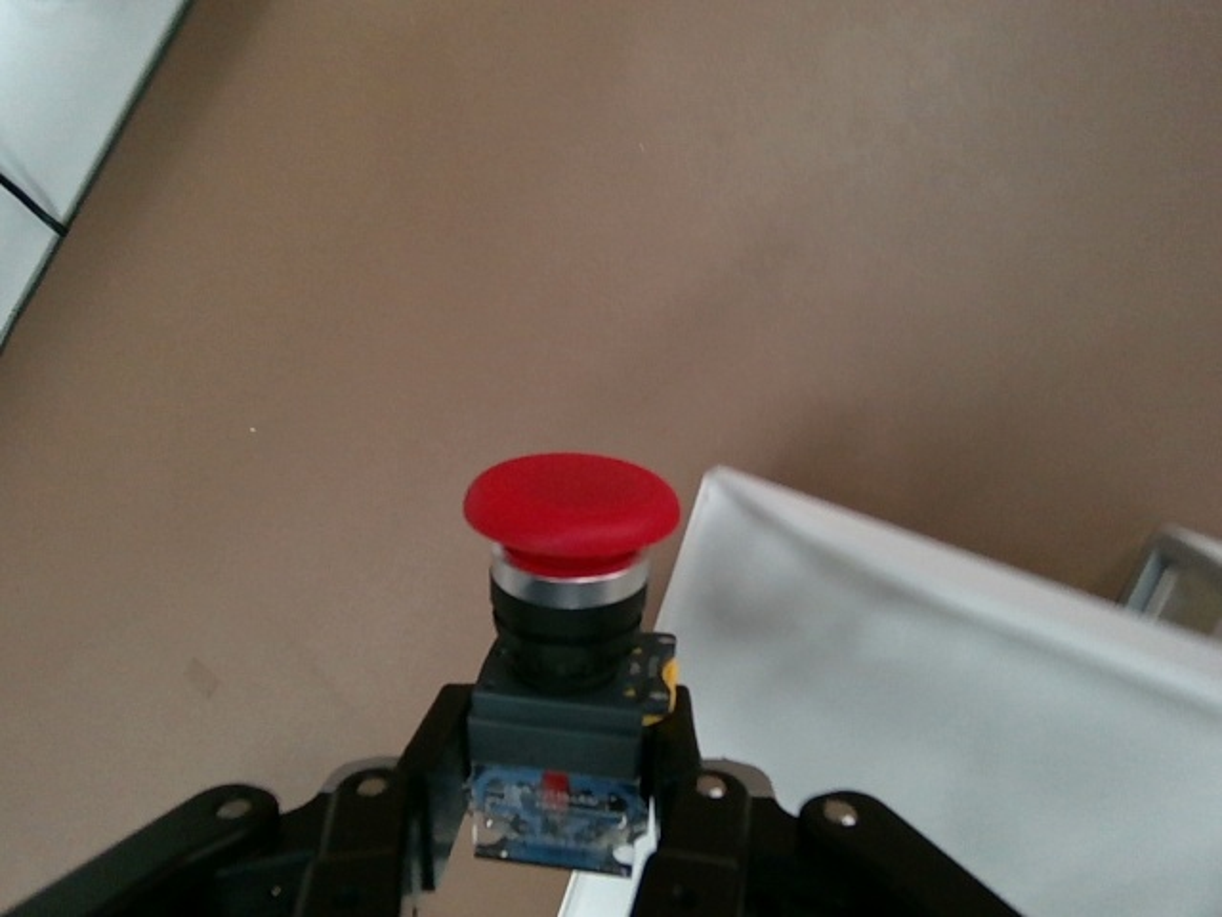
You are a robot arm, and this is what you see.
### open gripper how much for the red cap?
Something like 39 mm.

### Estimate how far from the lens the red cap is.
The depth is 132 mm.

